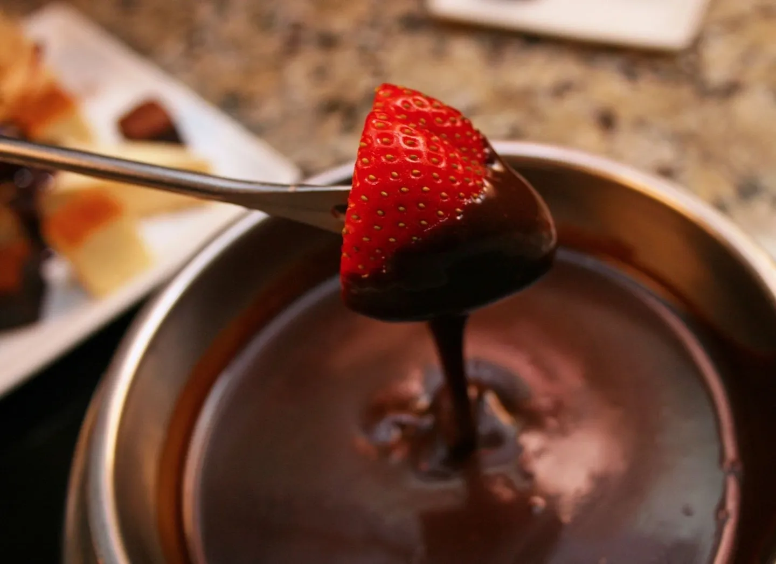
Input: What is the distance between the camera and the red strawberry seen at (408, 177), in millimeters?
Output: In this image, the depth of the red strawberry seen at (408, 177) is roughly 170 mm.
